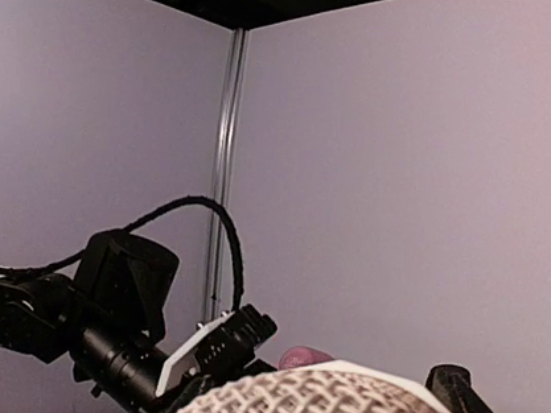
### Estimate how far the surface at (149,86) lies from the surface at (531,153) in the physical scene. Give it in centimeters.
Around 75.6 centimeters, point to point.

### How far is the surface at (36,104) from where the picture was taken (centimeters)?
It's about 75.4 centimeters away.

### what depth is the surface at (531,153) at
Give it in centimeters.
About 59.2 centimeters from the camera.

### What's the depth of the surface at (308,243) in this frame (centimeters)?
It's about 89.5 centimeters away.

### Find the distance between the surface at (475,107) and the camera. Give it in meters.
Roughly 0.658 meters from the viewpoint.

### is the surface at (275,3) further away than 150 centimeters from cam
Yes.

